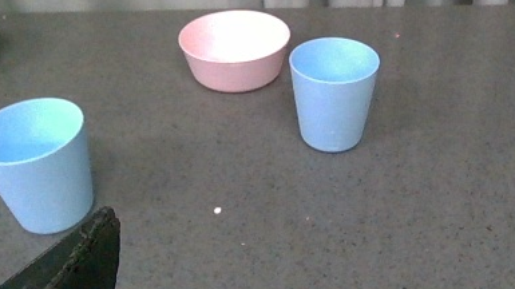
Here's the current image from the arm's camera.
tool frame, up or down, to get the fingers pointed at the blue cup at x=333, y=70 down
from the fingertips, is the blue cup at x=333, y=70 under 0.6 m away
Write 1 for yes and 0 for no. 1
